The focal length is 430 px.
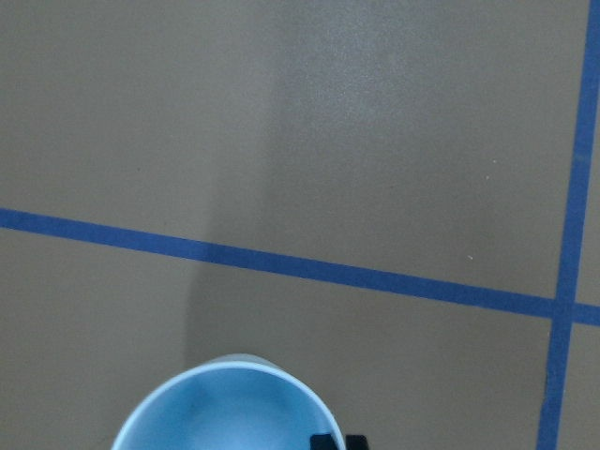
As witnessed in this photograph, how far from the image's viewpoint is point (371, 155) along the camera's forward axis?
22.5 cm

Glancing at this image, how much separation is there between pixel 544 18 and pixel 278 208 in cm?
17.2

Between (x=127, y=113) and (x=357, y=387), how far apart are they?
0.611 feet

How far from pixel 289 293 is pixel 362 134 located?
9.1cm

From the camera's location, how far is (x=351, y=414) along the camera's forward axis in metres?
0.217

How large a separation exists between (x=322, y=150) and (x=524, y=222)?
0.110 m

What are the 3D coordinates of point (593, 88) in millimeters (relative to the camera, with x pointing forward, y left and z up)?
(224, -153, 70)

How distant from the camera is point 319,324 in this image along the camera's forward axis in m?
0.220

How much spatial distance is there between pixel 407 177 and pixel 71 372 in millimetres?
200

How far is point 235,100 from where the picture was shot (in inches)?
9.01

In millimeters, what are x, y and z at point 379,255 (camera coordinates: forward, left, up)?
(222, -41, -16)

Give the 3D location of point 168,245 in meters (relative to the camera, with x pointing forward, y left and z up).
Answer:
(0.225, 0.069, -0.011)

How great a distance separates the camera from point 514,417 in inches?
8.46

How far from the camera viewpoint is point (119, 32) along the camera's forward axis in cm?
23.3

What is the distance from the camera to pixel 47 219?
227 mm

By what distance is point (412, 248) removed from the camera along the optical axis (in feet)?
0.727

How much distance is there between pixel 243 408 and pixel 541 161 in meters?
0.196

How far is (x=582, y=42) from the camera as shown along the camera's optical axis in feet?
0.740
